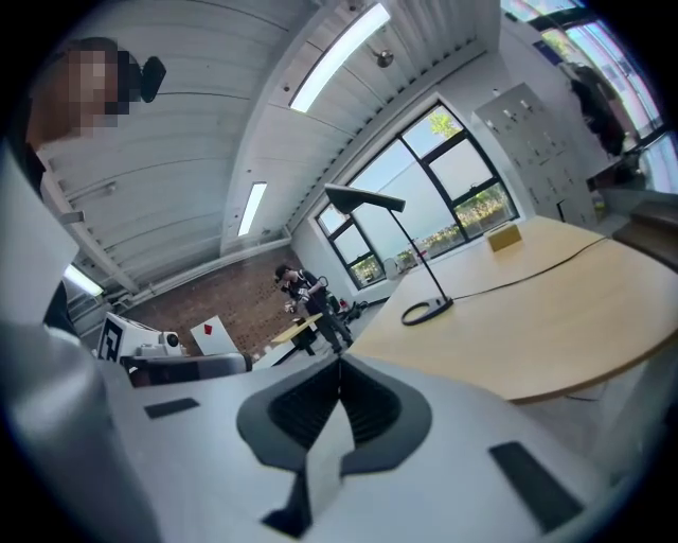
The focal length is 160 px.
Which of the spot at pixel (x=298, y=195) and the spot at pixel (x=218, y=220) is at the front, depth-wise? the spot at pixel (x=218, y=220)
Which of the spot at pixel (x=326, y=208) and the spot at pixel (x=448, y=140) is at the front, depth-wise? the spot at pixel (x=448, y=140)
Which of the spot at pixel (x=409, y=195) and the spot at pixel (x=353, y=235) is at the front, depth-wise? the spot at pixel (x=409, y=195)
For this image, determine the depth of the spot at pixel (x=303, y=227). 3.97m
How far is the spot at pixel (x=353, y=235) located from the spot at pixel (x=409, y=195)? 1.47m
How far apart are the spot at pixel (x=303, y=227) and the spot at pixel (x=448, y=140) in real space, point to point? 3.56m
